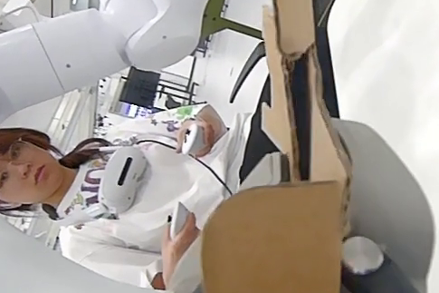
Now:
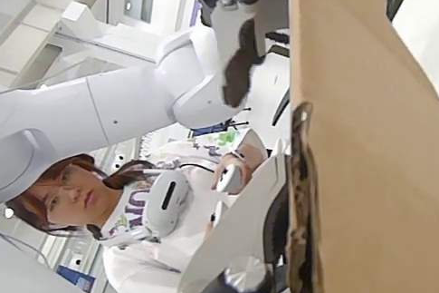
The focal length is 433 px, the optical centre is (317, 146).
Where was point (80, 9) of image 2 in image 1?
[22, 3]
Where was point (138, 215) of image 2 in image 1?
[94, 193]
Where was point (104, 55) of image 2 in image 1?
hidden
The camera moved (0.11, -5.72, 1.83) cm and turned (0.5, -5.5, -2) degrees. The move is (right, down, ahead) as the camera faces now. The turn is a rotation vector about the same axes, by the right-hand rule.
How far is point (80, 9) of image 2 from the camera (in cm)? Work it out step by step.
Same point in image 1: (22, 3)
Lens distortion: too large to triangulate
Depth by eye ~ 540.3 cm
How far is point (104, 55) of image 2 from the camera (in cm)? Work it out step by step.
Same point in image 1: hidden, so can't triangulate
Depth by eye ~ 550.9 cm
